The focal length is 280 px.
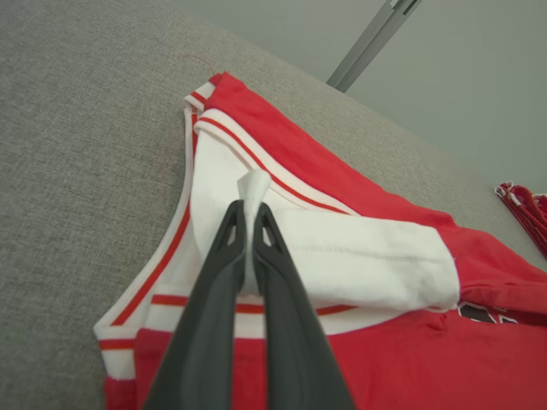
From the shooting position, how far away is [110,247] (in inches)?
4.19

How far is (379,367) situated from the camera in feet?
0.465

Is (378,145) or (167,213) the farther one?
(378,145)

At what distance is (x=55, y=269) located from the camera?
0.092m

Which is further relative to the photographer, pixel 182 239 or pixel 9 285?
pixel 182 239

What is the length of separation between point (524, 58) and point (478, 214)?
0.568m

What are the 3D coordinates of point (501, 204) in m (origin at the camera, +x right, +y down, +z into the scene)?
(0.312, -0.001, 0.417)

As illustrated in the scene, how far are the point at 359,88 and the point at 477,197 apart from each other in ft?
1.400

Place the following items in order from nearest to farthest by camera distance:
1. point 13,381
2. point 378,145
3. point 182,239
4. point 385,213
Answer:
1. point 13,381
2. point 182,239
3. point 385,213
4. point 378,145

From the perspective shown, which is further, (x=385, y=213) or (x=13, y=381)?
(x=385, y=213)

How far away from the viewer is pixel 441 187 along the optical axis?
32.2cm

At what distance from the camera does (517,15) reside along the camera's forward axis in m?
0.584

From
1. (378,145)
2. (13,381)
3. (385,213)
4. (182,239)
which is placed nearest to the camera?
(13,381)

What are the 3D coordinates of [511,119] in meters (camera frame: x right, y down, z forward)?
(0.618, -0.222, 0.778)

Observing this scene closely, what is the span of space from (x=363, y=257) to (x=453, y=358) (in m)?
0.083

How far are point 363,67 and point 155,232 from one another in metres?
0.686

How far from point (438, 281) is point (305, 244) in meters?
0.083

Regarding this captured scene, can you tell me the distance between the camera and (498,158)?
2.883 ft

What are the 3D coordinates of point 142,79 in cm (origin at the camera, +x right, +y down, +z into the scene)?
(-8.3, -8.0, 16.8)

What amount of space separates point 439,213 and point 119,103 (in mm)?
259

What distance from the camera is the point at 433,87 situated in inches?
27.76

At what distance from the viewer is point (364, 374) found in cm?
13.5

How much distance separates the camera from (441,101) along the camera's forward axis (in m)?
0.732
